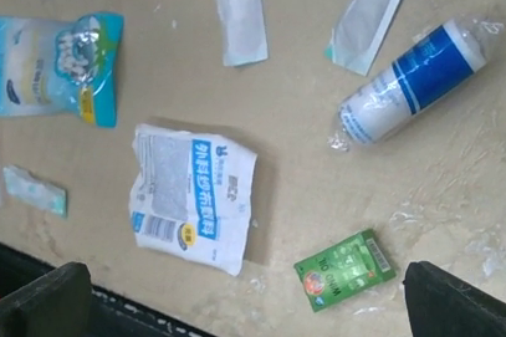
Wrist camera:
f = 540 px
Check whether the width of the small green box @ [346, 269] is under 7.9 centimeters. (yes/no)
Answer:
Yes
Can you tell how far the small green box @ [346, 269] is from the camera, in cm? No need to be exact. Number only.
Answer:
34
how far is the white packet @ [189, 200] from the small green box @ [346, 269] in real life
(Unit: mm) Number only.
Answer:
129
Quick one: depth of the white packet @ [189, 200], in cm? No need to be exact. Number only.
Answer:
40
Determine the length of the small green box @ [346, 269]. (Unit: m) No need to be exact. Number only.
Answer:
0.06
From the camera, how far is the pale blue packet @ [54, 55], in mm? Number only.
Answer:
458
